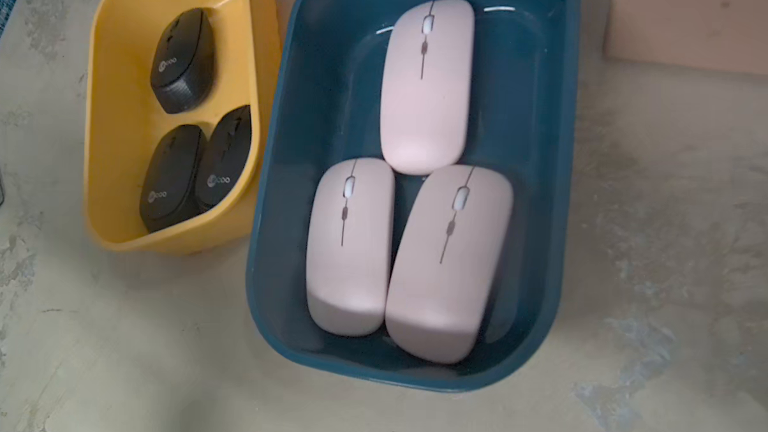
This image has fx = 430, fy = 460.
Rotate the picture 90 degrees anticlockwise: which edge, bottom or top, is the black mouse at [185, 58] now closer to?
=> Bottom
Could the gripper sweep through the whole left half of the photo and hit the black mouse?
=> Yes
